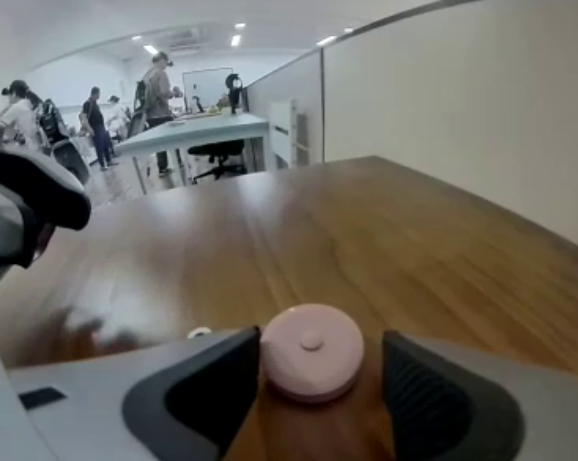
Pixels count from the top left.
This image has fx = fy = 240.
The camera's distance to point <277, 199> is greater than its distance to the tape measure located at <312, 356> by 19.6 centimetres.
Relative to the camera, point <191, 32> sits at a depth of 379.9 centimetres.
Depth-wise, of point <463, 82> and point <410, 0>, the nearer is point <463, 82>.
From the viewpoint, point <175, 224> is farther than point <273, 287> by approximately 9.8 centimetres.
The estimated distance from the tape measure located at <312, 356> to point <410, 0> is 547.6 centimetres.
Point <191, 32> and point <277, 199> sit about 567.3 centimetres from each other.
